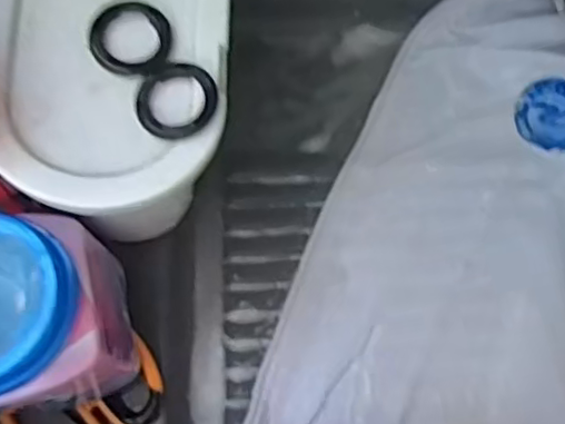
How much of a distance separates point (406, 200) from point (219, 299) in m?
0.136

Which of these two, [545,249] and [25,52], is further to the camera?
[545,249]

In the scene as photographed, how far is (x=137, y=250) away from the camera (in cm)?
41.7

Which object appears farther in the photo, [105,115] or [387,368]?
[387,368]

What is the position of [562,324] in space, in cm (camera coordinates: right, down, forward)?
(17.4, 7.0, 42.2)

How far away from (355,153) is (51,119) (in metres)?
0.223

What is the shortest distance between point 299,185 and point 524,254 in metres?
0.151

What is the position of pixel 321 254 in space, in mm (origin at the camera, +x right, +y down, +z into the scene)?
(25, 27, 434)

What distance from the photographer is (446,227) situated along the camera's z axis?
44.1 cm

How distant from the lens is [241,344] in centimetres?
42.9

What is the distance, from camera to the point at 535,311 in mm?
424

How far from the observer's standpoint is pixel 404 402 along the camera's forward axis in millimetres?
413

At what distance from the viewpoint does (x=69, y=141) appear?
11.17 inches

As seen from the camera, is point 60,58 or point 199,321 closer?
point 60,58

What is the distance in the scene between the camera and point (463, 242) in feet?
1.439

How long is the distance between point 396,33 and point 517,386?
0.826ft

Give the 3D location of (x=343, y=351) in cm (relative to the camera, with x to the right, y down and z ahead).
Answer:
(3.7, 8.4, 41.9)

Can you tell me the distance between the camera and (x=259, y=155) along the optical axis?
1.527 feet

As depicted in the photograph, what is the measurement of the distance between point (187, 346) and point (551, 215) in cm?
24.7

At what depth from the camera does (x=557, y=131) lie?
461 mm

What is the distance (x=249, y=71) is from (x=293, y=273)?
0.482 ft
